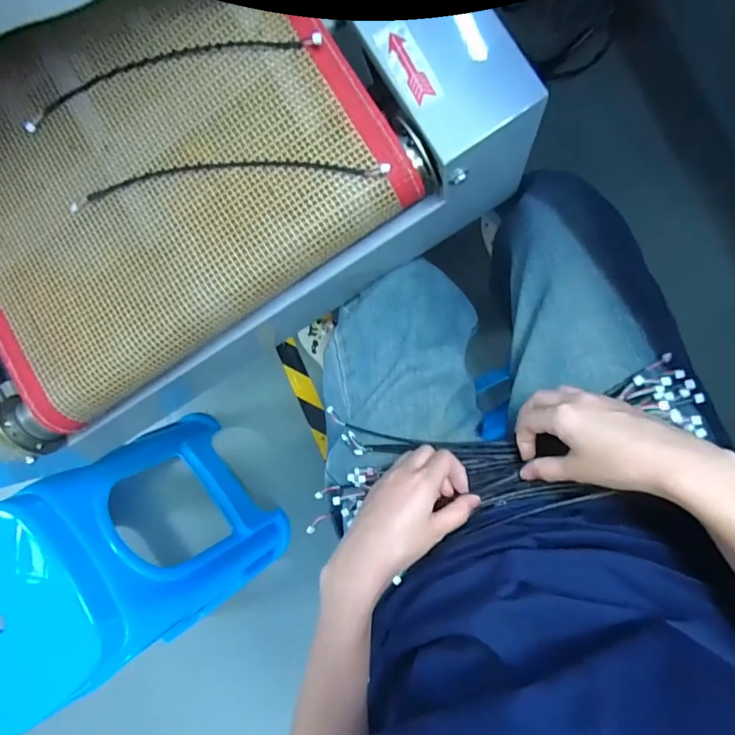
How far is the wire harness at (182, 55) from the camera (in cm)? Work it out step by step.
Edge pixels: (24, 122), (321, 32)
True span ≈ 26.3 cm
Span in pixels = √((321 − 24)² + (122 − 32)²) = 310 px
Focal length ≈ 470 px
Depth = focal length × true span / span in pixels = 470 × 26.3 / 310 = 39.9 cm
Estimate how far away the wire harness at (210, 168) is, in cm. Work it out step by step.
Edge pixels: (73, 202), (390, 166)
True span ≈ 26.4 cm
Span in pixels = √((390 − 73)² + (202 − 166)²) = 319 px
Depth = focal length × true span / span in pixels = 470 × 26.4 / 319 = 38.9 cm
